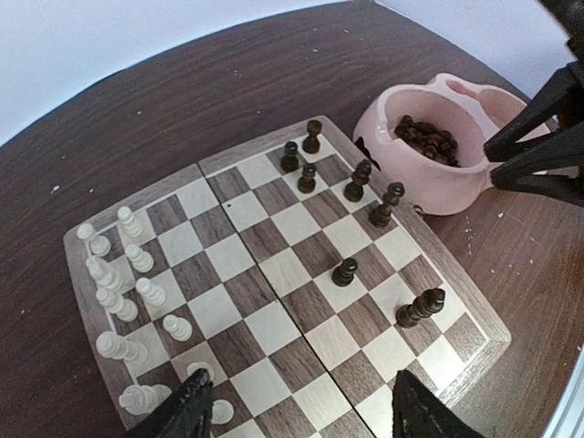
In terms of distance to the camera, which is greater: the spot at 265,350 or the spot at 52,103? the spot at 52,103
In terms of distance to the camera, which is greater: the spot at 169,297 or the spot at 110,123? the spot at 110,123
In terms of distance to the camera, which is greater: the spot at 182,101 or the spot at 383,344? the spot at 182,101
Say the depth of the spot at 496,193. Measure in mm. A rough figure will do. roughly 317 mm
